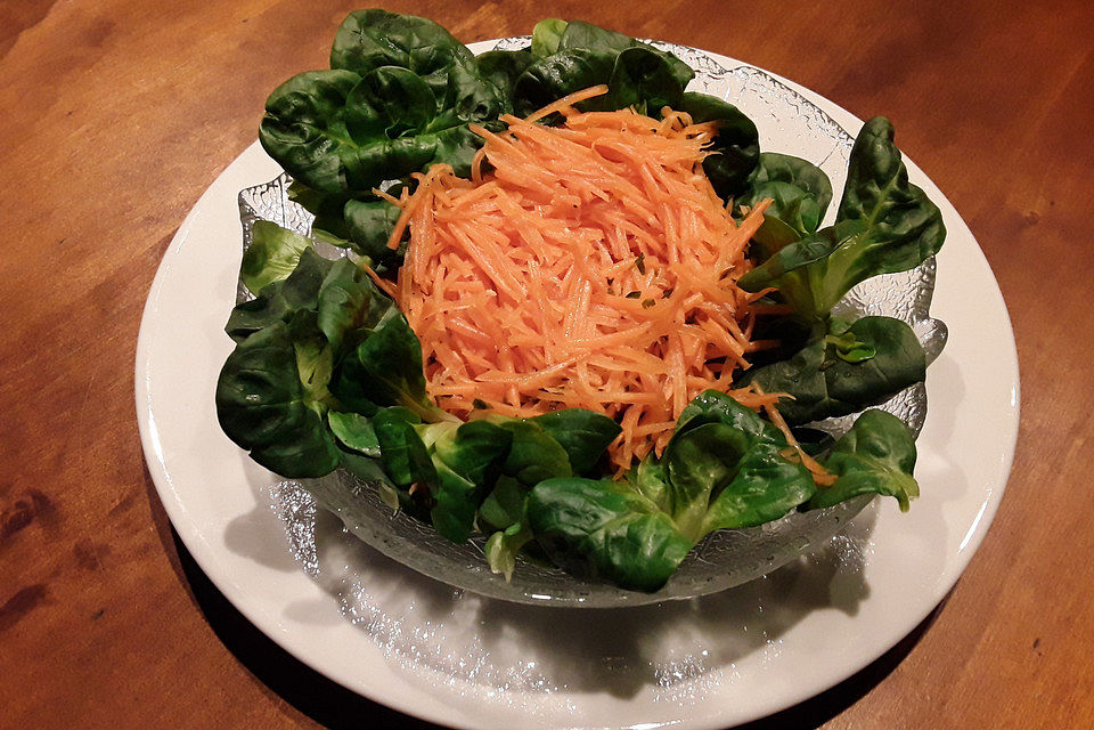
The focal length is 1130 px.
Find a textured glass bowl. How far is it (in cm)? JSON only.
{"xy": [721, 545], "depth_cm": 31.0}
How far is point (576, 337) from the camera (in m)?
0.326
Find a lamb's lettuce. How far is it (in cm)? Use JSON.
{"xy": [856, 233], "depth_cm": 32.5}
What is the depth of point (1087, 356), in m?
0.425
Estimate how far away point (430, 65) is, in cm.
38.0
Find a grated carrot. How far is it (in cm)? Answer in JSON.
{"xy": [581, 273], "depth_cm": 33.6}
